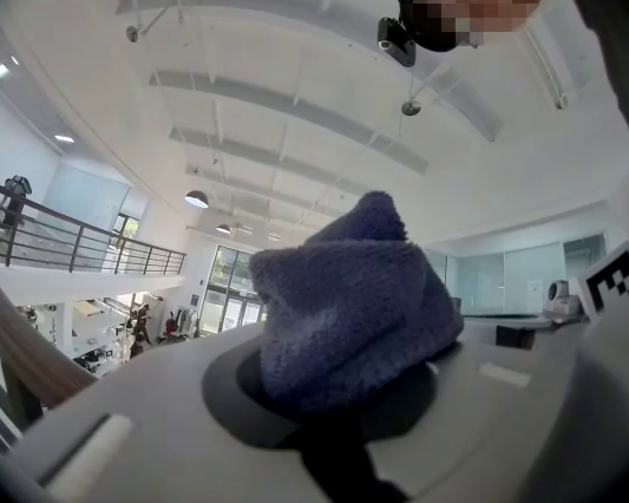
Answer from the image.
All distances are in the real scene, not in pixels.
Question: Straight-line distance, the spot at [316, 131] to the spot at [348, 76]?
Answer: ~93.4 centimetres.

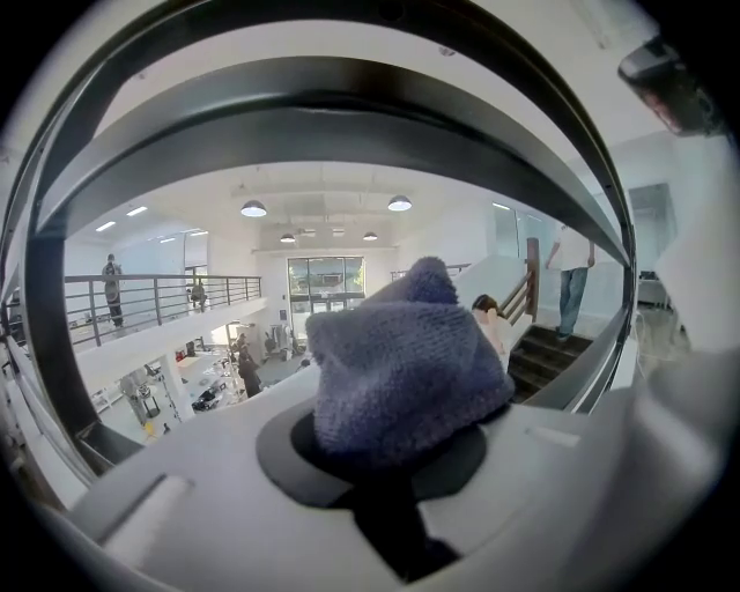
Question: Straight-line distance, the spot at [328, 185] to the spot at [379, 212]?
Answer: ~191.0 centimetres.

